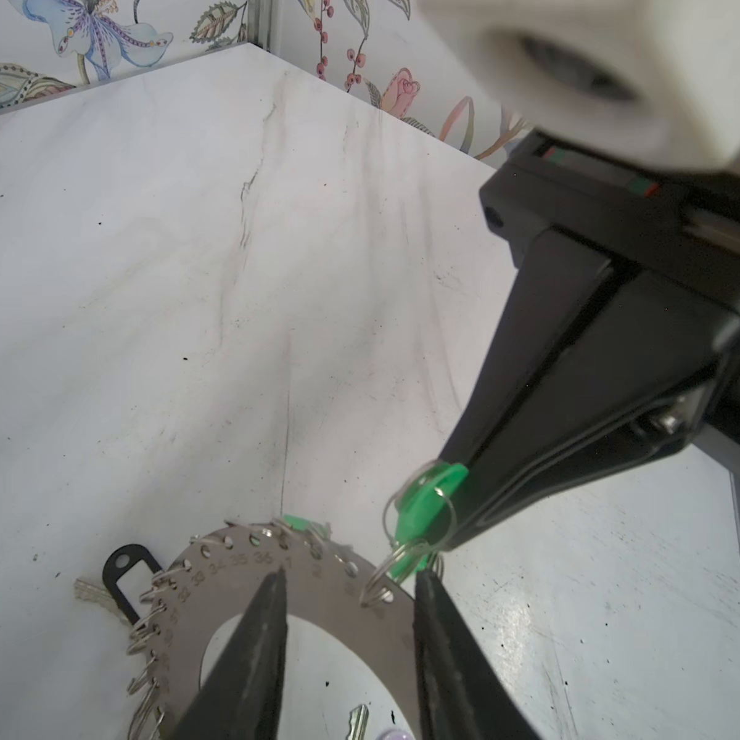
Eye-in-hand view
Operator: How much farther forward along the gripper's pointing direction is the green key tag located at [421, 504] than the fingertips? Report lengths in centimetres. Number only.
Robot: 1.3
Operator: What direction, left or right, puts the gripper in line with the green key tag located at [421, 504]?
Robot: right
